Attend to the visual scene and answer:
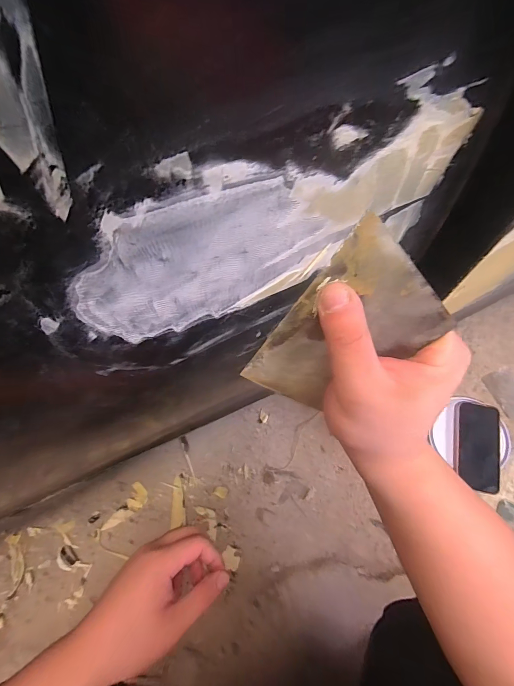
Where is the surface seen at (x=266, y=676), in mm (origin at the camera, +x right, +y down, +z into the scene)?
(18, 647, 625)

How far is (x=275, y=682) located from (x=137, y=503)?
0.437m

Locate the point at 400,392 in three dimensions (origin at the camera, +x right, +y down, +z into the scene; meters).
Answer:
(0.076, 0.026, 0.171)

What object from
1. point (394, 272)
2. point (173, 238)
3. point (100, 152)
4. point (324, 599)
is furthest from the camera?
point (324, 599)

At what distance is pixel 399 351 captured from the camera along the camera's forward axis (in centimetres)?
18.7

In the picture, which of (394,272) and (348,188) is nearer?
(348,188)

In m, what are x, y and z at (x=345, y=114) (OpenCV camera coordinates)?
(0.026, -0.069, 0.097)

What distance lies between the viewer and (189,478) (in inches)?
29.92

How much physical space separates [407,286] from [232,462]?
697 millimetres

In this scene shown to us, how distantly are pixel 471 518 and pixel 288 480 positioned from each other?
58.4cm

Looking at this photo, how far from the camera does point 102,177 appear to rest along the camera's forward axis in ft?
0.272

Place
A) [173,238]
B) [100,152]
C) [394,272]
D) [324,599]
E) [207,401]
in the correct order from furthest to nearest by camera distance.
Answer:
1. [324,599]
2. [207,401]
3. [394,272]
4. [173,238]
5. [100,152]

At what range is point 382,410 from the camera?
0.560 ft

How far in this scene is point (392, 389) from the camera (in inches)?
6.67

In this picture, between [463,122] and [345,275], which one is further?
[345,275]

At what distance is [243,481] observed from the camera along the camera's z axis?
750 millimetres

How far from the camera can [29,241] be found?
0.089 metres

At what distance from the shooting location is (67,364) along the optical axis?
0.473 feet

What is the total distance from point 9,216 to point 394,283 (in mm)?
150

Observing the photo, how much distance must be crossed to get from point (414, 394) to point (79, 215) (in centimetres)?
17.0

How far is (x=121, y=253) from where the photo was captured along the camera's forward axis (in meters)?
0.104

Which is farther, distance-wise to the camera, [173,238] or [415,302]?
[415,302]

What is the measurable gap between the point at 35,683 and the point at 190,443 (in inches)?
21.05
